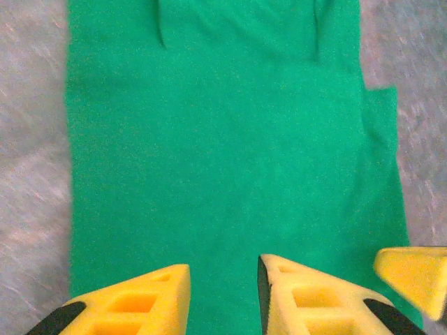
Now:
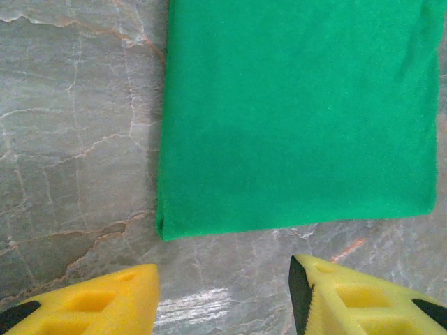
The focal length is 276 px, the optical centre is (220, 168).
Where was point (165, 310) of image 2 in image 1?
out of view
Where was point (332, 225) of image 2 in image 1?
out of view
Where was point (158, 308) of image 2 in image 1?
out of view
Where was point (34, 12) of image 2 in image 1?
out of view
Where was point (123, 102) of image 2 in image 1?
out of view
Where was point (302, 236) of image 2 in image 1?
out of view
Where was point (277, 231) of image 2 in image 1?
out of view
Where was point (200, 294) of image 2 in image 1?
out of view
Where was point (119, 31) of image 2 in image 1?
out of view
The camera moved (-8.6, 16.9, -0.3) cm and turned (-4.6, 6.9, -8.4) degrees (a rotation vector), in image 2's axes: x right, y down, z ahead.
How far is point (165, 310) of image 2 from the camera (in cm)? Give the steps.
Same point in image 1: out of view, so can't triangulate
Depth by eye ≈ 12.0 cm
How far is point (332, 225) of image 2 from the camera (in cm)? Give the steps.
Same point in image 1: out of view, so can't triangulate
Depth by eye ≈ 18.3 cm
